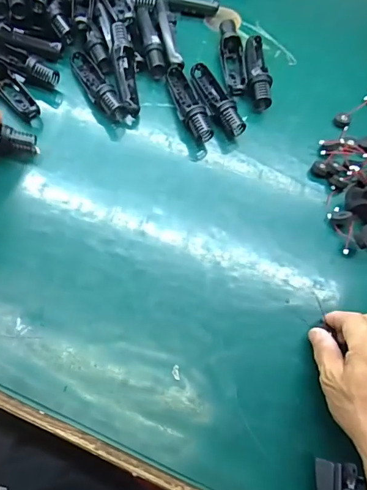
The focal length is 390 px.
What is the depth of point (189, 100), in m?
0.496
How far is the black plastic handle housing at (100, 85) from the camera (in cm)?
52.1
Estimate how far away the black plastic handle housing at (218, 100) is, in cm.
51.4
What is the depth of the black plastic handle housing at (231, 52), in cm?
54.3
